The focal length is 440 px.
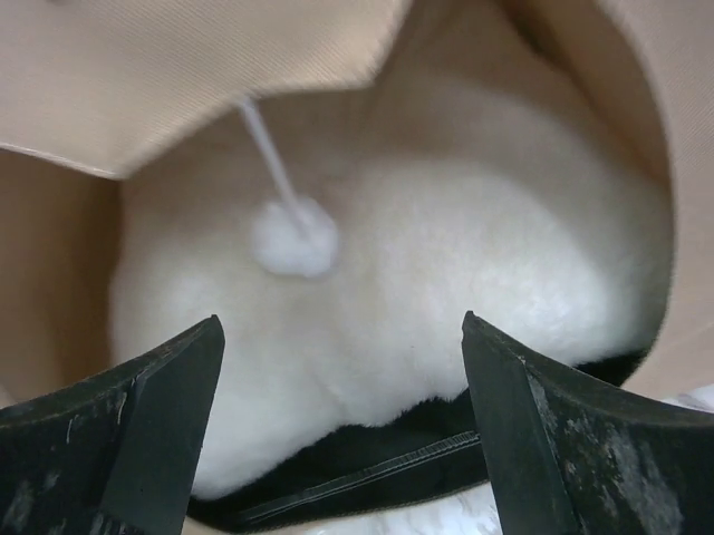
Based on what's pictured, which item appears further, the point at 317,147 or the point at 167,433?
the point at 317,147

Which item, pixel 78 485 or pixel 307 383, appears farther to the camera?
pixel 307 383

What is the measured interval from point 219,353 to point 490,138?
15.9 cm

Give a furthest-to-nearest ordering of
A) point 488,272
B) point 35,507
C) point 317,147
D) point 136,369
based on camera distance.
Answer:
point 317,147 > point 488,272 > point 136,369 > point 35,507

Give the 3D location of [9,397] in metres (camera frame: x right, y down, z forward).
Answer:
(-0.146, 0.053, 0.180)

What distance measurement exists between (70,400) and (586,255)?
8.00 inches

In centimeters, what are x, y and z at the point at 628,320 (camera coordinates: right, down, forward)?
(12.5, 2.4, 20.2)

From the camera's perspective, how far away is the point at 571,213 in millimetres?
205

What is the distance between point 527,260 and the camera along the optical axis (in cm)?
20.5

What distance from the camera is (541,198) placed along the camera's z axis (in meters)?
0.208

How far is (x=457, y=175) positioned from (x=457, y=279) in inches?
2.02

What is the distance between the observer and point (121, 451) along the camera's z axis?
8.5 cm

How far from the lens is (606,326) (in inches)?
7.97

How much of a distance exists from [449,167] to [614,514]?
0.571 ft

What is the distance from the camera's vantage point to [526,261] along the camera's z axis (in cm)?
20.5

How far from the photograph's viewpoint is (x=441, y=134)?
21.8 cm

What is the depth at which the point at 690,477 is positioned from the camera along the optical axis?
0.169 ft
